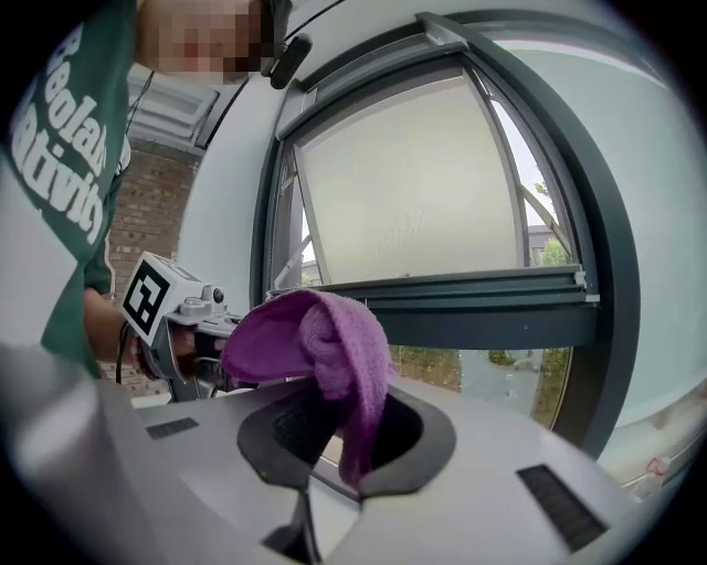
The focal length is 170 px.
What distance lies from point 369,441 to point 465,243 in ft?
1.553

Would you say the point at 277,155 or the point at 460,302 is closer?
the point at 460,302

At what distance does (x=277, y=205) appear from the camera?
57.3cm

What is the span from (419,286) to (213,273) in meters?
0.577

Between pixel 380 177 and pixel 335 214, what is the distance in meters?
0.215

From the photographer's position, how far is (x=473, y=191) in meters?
0.357

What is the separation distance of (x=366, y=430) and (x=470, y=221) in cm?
49.7

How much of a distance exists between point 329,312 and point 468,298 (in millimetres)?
254

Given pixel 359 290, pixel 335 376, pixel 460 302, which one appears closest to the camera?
pixel 335 376

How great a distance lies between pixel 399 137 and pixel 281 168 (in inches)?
18.99

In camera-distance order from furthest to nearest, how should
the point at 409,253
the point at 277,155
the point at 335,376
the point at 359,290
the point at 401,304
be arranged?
1. the point at 277,155
2. the point at 409,253
3. the point at 359,290
4. the point at 401,304
5. the point at 335,376

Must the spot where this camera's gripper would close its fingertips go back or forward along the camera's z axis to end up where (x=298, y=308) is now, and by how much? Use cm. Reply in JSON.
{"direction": "back", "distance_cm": 2.5}

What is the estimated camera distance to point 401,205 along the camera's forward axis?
0.471 metres

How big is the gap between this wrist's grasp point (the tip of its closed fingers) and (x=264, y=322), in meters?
0.058

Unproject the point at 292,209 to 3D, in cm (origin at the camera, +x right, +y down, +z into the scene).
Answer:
(-25.8, -33.6, 64.8)

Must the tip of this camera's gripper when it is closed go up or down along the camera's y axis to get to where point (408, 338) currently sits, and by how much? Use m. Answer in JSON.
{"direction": "down", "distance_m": 0.041}

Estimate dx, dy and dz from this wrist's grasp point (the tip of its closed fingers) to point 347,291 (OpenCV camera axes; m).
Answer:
(-0.005, -0.044, 0.254)

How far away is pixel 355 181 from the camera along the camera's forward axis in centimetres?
54.9

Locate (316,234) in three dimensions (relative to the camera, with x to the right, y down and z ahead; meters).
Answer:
(-0.153, -0.224, 0.673)

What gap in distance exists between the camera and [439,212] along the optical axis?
0.414 meters

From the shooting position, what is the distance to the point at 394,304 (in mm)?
299

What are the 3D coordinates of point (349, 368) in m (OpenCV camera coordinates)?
(-0.001, 0.035, 0.069)

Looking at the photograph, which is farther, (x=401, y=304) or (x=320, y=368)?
(x=401, y=304)

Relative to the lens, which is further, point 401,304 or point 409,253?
point 409,253

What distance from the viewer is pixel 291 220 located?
0.645m

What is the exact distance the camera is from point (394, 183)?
0.474 m

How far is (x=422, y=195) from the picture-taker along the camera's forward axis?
1.422 feet
